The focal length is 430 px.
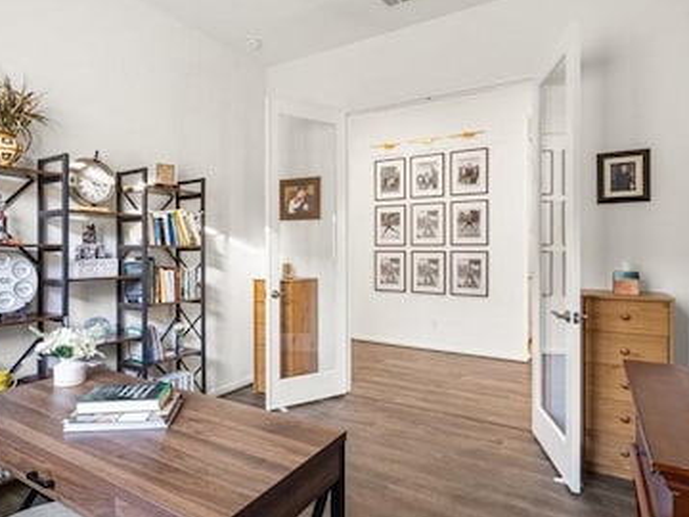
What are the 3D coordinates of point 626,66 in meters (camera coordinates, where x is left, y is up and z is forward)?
(-1.79, 1.24, 2.91)

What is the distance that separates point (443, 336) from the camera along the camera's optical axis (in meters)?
5.57

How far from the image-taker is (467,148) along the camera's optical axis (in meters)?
5.35

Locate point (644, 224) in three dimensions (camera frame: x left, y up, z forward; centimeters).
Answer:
(-187, 22, 289)

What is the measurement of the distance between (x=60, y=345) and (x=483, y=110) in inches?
195

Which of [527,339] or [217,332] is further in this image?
[527,339]

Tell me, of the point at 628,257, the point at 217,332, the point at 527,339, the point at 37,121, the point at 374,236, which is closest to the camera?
the point at 37,121

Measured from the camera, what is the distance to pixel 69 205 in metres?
2.48

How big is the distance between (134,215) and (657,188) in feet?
11.2

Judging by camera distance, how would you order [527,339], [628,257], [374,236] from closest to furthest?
[628,257]
[527,339]
[374,236]

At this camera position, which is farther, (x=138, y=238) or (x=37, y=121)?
(x=138, y=238)

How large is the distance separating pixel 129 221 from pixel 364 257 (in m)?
3.62

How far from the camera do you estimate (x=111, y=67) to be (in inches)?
113

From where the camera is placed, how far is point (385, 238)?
5.92 m

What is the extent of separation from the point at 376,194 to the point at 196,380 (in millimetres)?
3492

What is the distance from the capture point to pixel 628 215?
9.61 feet

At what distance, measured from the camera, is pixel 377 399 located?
385 cm

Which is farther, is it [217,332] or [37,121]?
[217,332]

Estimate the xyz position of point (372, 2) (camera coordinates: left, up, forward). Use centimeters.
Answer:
(-18, 195, 325)

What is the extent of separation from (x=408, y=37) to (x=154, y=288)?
2898mm

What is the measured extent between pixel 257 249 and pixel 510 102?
10.9 feet

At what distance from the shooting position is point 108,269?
2752 millimetres

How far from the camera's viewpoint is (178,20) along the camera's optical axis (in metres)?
3.34
